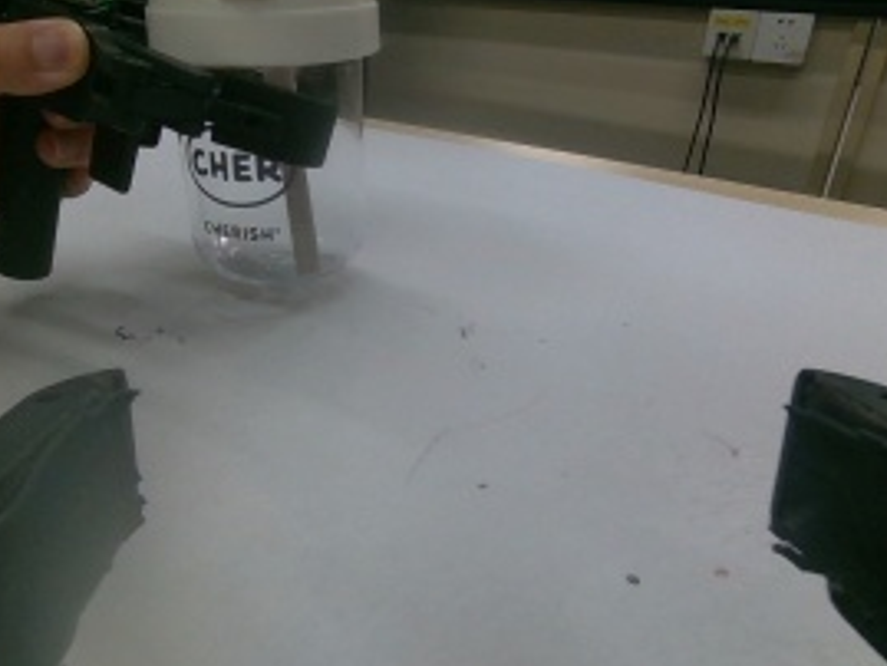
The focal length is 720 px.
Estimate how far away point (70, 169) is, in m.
0.28
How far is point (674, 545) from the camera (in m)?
0.18
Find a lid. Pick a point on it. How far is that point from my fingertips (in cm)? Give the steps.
Where the fingertips would meet: pixel (444, 393), depth ≈ 11.2 cm
Lid: pixel (232, 18), depth ≈ 22.4 cm
Ahead = object depth − fingertip depth = 22.4 − 11.2 = 11.2 cm
Right of the fingertips ≈ -5.8 cm
Down from the fingertips ≈ -11.2 cm
Distance = √(ahead² + right² + down²) = √(11.2² + (-5.8)² + (-11.2)²) = 16.9 cm
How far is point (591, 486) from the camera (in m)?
0.20
